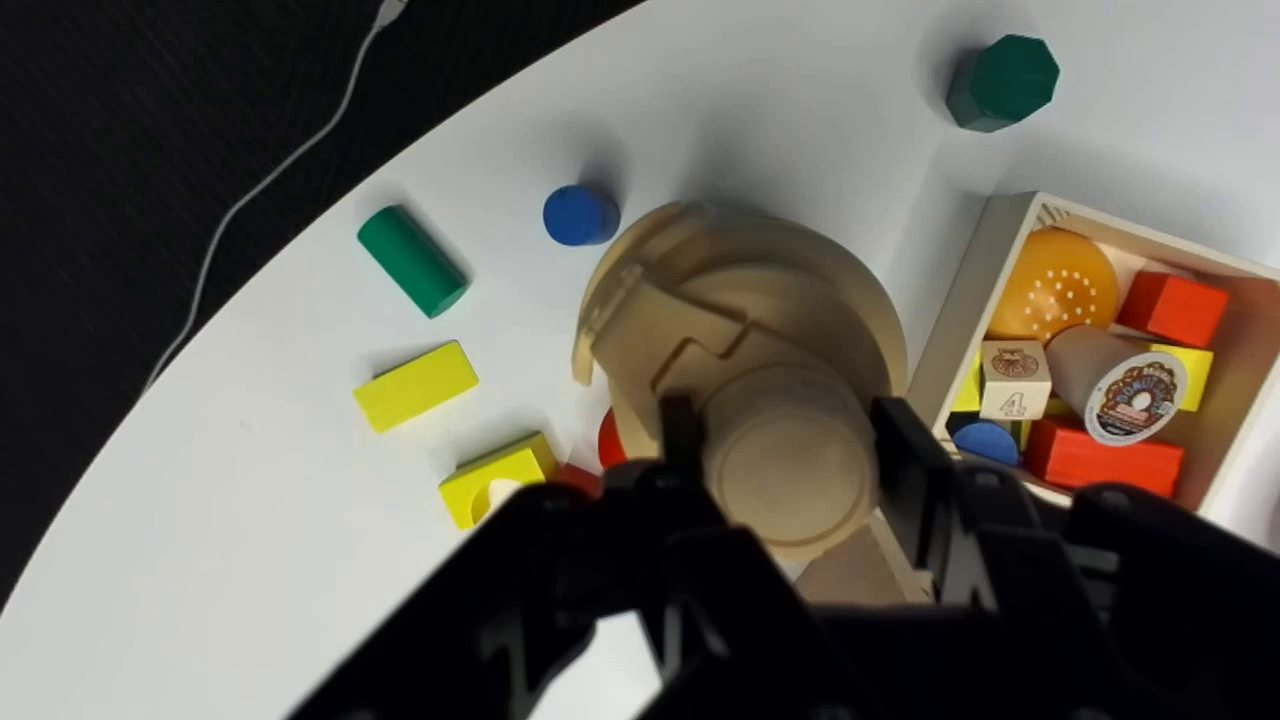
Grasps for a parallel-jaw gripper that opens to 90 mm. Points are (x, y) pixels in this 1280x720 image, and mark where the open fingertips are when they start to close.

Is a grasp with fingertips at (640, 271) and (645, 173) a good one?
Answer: No

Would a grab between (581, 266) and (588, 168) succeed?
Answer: Yes

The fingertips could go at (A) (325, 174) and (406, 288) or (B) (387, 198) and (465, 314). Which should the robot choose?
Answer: B

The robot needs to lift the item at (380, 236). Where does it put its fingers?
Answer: [[392, 286], [451, 231]]

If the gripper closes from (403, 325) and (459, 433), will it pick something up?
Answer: Yes

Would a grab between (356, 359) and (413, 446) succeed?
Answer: Yes

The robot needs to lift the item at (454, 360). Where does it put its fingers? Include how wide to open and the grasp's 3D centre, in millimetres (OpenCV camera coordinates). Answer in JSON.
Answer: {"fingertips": [[402, 345], [445, 422]], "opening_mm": 51, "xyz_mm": [-130, 13, 430]}

